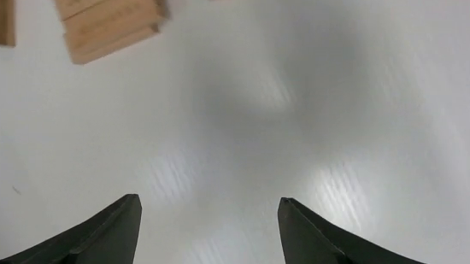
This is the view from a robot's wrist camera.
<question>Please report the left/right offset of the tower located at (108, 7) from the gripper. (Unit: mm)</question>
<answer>left by 68</answer>
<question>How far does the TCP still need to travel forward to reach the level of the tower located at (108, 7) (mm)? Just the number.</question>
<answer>152</answer>
